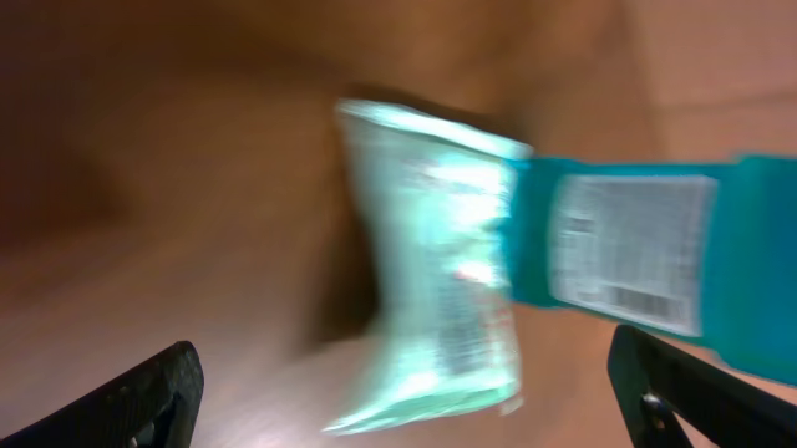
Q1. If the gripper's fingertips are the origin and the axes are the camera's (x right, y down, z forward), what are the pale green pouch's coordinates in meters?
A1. (0.017, -0.056, 0.081)

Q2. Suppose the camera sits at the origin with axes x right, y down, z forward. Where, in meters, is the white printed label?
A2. (0.092, 0.000, 0.158)

